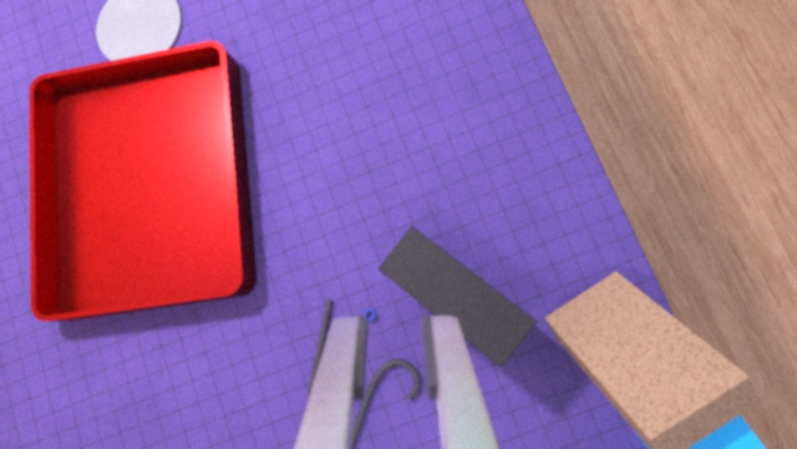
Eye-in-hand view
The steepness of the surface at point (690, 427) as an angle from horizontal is 38°.
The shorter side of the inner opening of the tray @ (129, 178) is 20 cm.
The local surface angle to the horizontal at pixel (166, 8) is 0°.
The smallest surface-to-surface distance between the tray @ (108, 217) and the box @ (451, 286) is 13 cm.
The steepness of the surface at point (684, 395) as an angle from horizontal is 52°.
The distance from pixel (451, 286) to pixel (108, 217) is 35 cm.
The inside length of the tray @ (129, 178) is 23 cm.
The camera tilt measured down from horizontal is 78°.
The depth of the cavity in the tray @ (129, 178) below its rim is 3 cm.
